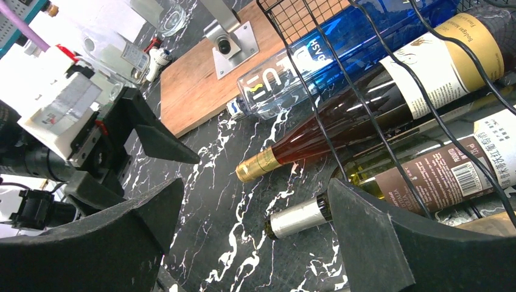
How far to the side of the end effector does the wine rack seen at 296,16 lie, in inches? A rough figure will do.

Estimate: 3 in to the right.

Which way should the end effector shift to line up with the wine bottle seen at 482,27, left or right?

Easy: right.

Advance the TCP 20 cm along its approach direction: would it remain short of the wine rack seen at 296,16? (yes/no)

Yes.

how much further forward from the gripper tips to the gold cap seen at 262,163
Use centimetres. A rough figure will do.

13 cm from the fingertips.

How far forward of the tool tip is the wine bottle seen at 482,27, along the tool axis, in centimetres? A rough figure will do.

Looks like 14 cm.

